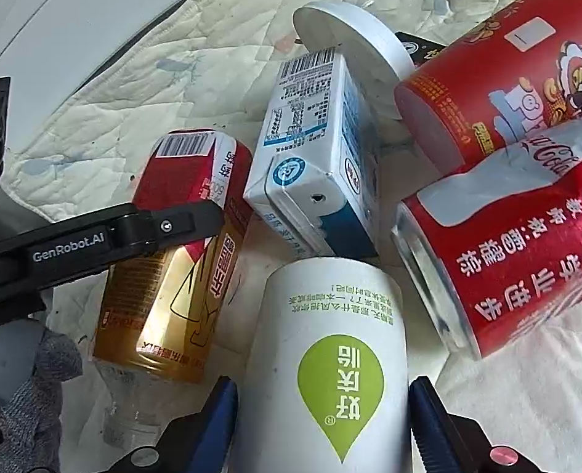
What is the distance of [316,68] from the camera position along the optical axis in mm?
186

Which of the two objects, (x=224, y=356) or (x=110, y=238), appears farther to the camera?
(x=224, y=356)

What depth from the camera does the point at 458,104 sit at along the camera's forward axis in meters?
0.127

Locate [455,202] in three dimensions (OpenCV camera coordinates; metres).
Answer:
(0.051, -0.012, 0.110)

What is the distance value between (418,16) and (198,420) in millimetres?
350

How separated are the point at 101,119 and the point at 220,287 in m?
0.273

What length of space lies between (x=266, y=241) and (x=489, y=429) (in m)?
0.160

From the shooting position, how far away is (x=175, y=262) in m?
0.176

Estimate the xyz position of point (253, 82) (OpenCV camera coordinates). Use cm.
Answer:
(-3.8, -15.0, 34.7)

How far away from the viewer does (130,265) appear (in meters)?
0.175

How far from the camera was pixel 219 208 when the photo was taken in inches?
7.50

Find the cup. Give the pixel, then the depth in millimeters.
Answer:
(322, 400), 92 millimeters

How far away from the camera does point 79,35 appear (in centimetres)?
31.6

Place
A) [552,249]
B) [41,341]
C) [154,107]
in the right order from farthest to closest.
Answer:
1. [154,107]
2. [41,341]
3. [552,249]

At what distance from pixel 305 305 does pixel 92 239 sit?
80 millimetres

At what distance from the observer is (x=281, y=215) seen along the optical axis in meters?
0.162

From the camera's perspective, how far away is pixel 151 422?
0.197 metres

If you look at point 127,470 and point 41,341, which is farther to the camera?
point 41,341

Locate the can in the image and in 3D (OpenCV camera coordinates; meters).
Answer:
(556, 233), at (0.077, -0.004, 0.091)
